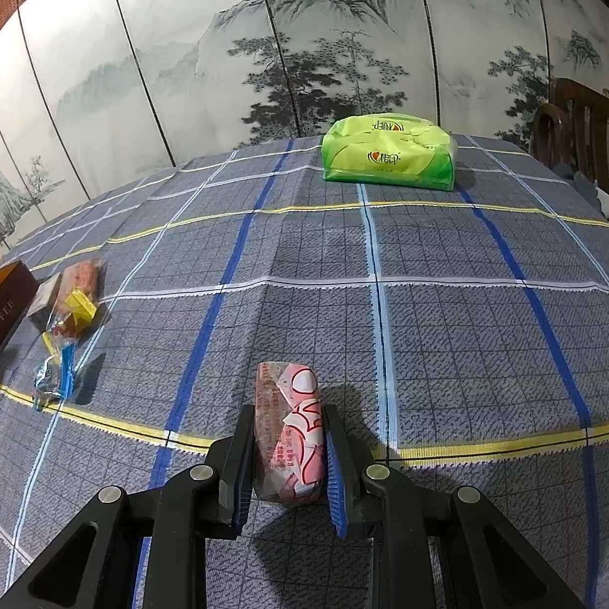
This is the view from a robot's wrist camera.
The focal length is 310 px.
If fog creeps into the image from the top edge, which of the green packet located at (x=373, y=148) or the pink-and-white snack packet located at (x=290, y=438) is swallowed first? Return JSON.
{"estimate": "the green packet"}
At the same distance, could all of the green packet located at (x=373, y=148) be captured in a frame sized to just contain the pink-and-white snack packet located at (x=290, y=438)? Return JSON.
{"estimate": "no"}
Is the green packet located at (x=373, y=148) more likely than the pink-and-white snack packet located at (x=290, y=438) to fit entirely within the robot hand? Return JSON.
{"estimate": "no"}
